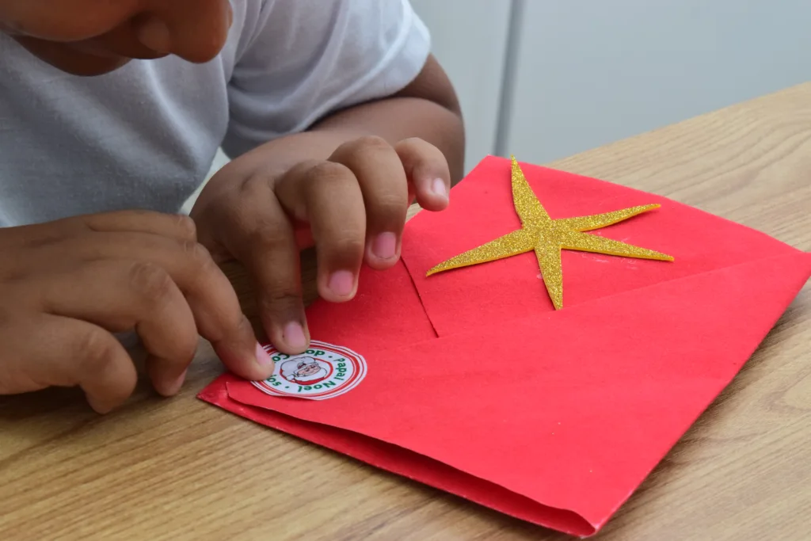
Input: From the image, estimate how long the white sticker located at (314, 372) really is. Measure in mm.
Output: Roughly 38 mm.
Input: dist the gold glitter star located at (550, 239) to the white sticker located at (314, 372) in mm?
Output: Roughly 111 mm.
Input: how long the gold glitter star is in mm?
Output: Roughly 91 mm.
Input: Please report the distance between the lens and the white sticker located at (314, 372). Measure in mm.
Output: Roughly 374 mm.
